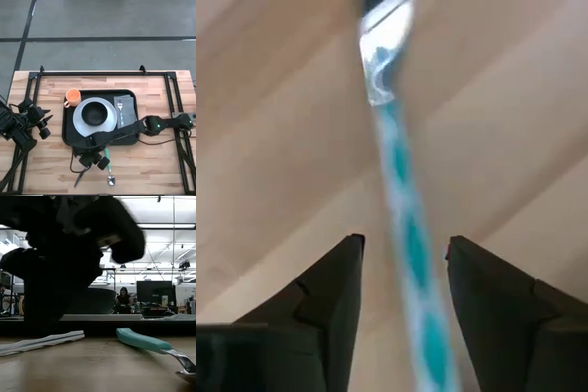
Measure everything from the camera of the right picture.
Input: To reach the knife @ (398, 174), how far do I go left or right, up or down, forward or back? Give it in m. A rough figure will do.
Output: Left: 0.00 meters, then up: 0.02 meters, then forward: 0.03 meters.
